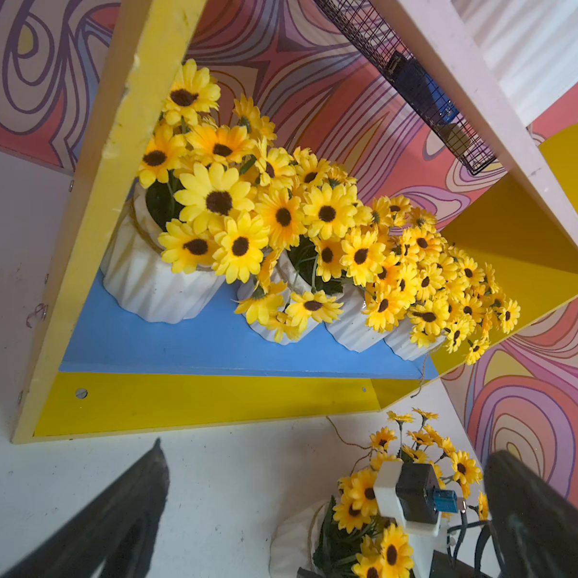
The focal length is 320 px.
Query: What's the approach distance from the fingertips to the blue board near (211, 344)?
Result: 6.8 inches
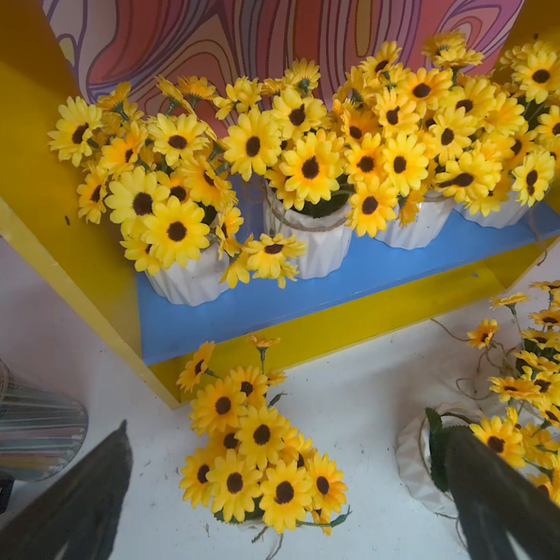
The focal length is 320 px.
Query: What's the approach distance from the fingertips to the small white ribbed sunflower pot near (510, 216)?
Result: 11.2 inches
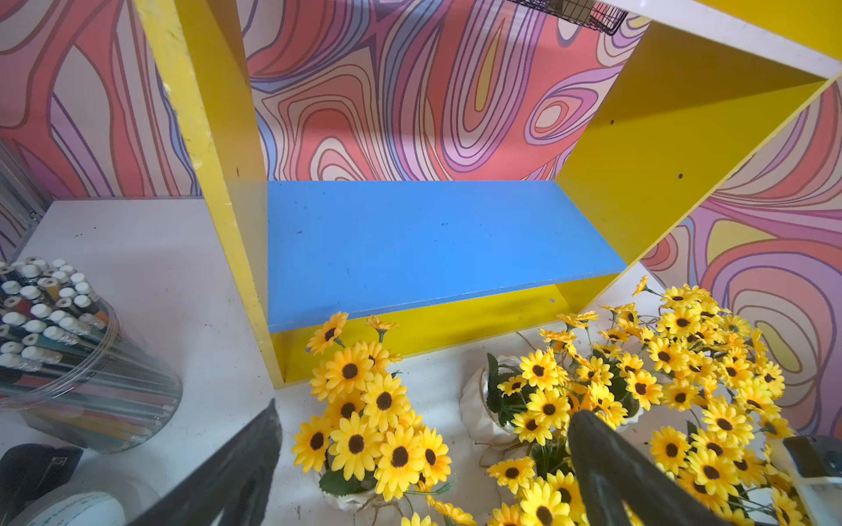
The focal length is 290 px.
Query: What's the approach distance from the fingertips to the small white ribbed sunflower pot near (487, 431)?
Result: 6.6 inches
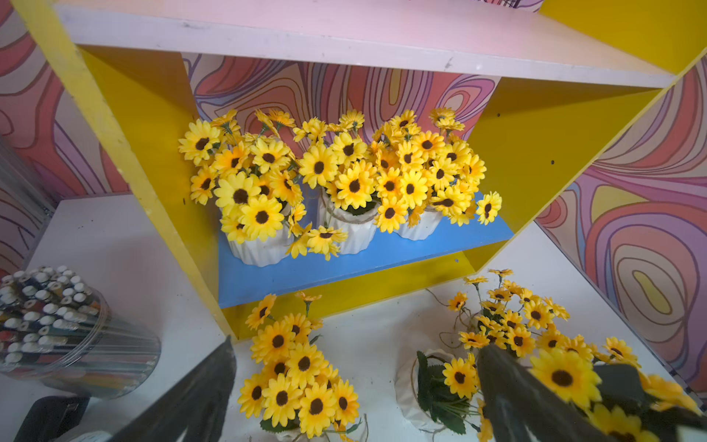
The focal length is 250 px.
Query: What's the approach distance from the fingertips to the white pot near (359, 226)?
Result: 8.6 inches
